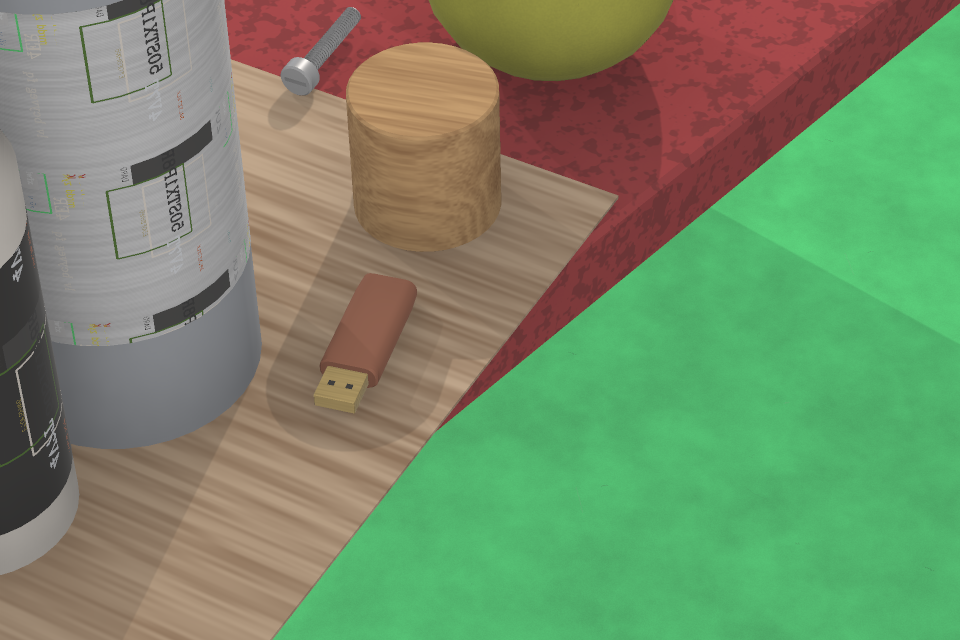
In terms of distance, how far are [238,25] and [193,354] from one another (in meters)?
0.18

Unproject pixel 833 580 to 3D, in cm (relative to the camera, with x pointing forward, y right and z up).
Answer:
(169.9, 23.0, -16.9)

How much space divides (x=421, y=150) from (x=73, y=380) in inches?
4.77

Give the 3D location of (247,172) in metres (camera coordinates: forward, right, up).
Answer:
(0.803, -0.071, 0.045)

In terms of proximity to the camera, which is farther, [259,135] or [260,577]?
[259,135]

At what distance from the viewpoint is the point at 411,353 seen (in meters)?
0.74

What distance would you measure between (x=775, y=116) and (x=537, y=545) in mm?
918

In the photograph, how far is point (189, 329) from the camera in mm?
700

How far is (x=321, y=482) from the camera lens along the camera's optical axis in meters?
0.71

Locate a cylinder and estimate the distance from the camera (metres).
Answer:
(424, 146), 0.746 metres

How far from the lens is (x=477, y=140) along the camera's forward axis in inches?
29.64

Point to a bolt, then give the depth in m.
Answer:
[307, 67], 0.822 m

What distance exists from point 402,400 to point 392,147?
2.91 inches

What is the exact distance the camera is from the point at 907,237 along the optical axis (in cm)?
193.3

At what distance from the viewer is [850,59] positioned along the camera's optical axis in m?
0.86

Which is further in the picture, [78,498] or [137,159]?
[78,498]

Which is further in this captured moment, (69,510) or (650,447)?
(650,447)

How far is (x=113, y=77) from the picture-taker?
0.63 metres

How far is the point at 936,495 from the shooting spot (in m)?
1.75
